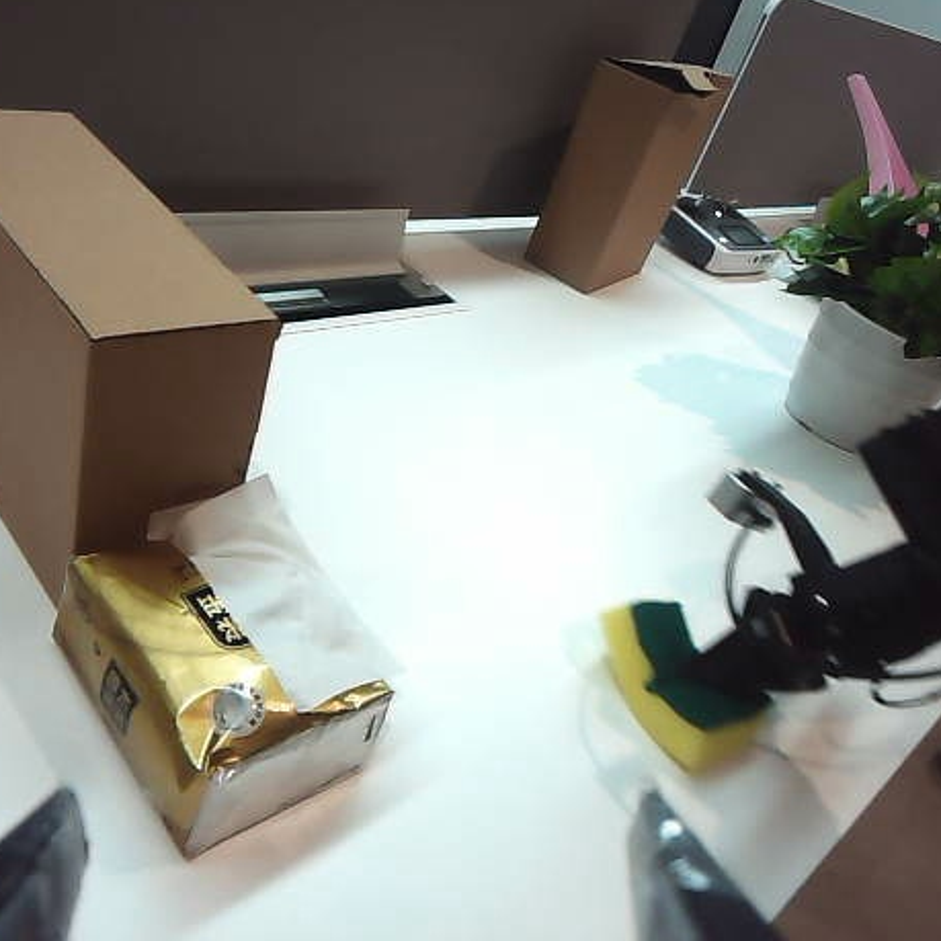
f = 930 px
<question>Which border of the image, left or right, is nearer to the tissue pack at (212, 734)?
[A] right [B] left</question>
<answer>[B] left</answer>
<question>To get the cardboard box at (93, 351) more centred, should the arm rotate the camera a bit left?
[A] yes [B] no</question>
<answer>[A] yes</answer>
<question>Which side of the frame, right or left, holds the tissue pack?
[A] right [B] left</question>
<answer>[B] left</answer>
